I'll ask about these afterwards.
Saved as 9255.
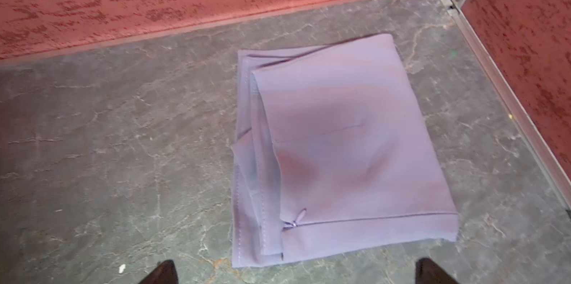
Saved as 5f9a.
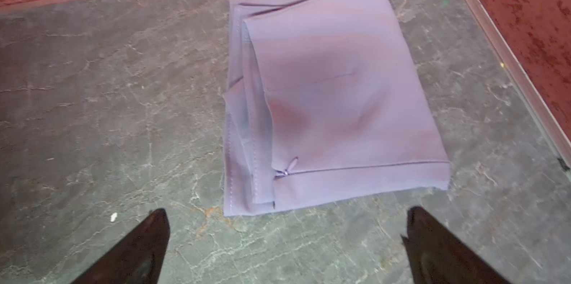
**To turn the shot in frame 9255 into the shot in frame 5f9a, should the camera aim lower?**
Yes.

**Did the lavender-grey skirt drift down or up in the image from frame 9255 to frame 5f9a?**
Up.

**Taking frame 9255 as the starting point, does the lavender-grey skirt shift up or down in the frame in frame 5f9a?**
Up.

